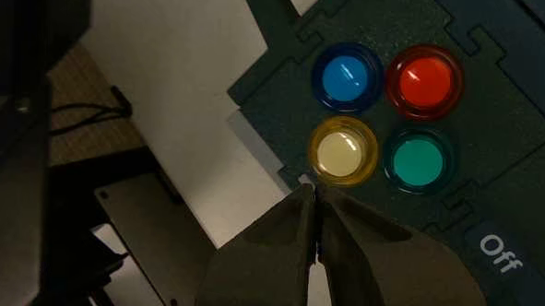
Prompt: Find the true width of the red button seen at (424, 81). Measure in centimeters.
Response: 3 cm wide.

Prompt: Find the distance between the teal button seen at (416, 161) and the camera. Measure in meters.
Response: Maybe 0.17 m.

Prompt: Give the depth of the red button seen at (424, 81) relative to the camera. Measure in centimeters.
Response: Looks like 16 cm.

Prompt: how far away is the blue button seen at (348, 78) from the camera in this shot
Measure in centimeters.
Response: Close to 17 cm.

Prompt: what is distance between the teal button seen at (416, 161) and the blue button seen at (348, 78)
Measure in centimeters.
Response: Straight line: 5 cm.

